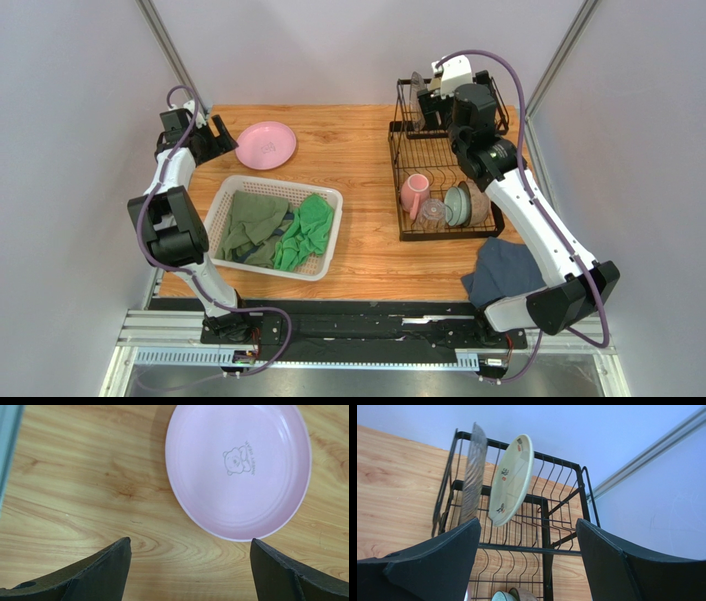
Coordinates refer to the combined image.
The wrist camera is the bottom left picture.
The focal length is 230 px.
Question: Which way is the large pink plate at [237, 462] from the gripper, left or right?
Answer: Right.

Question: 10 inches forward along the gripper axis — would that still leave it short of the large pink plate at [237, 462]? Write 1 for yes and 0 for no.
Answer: 0

